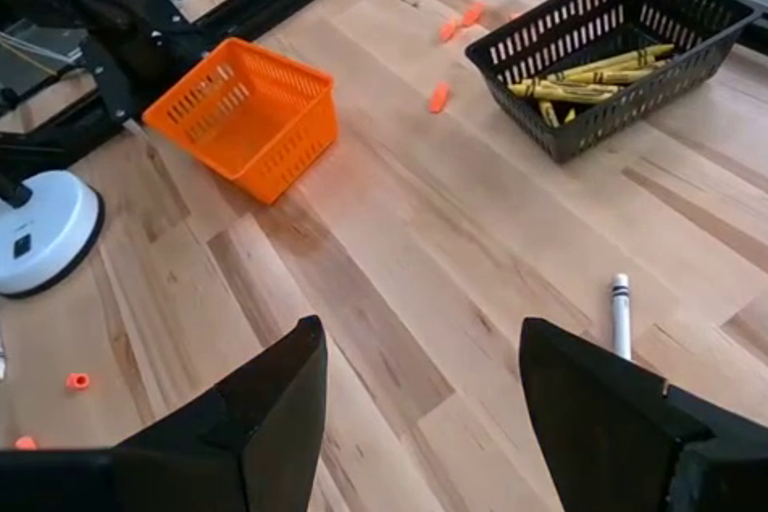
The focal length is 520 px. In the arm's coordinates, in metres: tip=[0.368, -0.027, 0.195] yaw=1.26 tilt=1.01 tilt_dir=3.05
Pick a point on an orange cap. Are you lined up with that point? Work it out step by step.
Orange cap: at (76, 381)
Spot straight below the gripper: (533, 502)
Error right in the image: about -0.320 m
Error up in the image: about 0.096 m
Image right, in the arm's axes = (cos(yaw), sin(yaw)) = (cos(1.26), sin(1.26)) = (0.306, 0.952)
Image up, in the arm's axes = (-sin(yaw), cos(yaw)) = (-0.952, 0.306)
Move = error right * image right + error up * image up = -0.320 * (0.306, 0.952) + 0.096 * (-0.952, 0.306) = (-0.189, -0.275) m
Target = tip + move = (0.368, -0.027) + (-0.189, -0.275) = (0.179, -0.302) m
Distance to move = sqrt((-0.189)^2 + (-0.275)^2) = 0.334 m
Lined up (within 0.02 m)? 0.334 >= 0.02, so no
